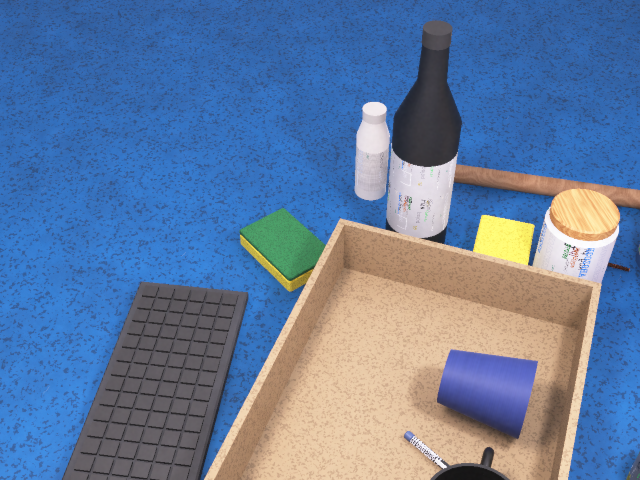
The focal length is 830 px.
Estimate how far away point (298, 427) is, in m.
0.85
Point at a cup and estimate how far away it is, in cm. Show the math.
Pixel: (488, 388)
Opposite edges: (441, 378), (528, 400)
Span in pixels = sqrt((528 - 441)^2 + (400 - 378)^2) = 90 px
Physical span ≈ 8.6 cm
Distance from the camera = focal length * physical span / span in pixels = 830 * 8.6 / 90 = 79.3 cm
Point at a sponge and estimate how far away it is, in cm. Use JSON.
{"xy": [283, 247], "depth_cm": 100.7}
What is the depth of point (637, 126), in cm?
122.5
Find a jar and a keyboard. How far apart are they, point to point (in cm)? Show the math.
Jar: pixel (578, 235), depth ≈ 89.0 cm
Keyboard: pixel (161, 386), depth ≈ 87.0 cm
Difference in the image plane ≈ 47.2 cm
Depth difference = 89.0 - 87.0 = 2.0 cm
Distance = sqrt(difference in the image plane^2 + depth difference^2) = sqrt(47.2^2 + 2.0^2) = 47.2 cm
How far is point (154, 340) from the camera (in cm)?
91.4
